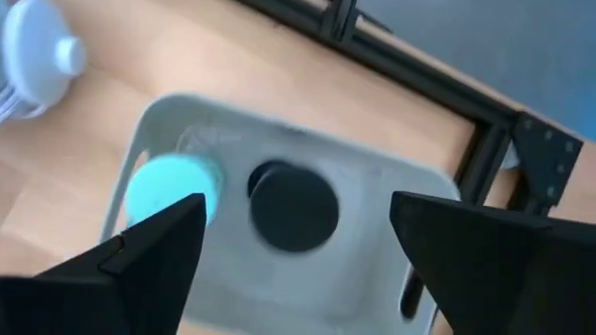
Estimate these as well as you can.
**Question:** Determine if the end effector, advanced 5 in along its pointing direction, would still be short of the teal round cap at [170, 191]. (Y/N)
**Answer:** N.

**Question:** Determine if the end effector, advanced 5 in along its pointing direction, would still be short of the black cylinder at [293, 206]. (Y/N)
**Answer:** N.

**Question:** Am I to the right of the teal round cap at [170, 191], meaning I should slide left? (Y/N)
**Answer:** Y.

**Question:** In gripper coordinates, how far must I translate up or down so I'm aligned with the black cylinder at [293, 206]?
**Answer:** 1.1 in down.

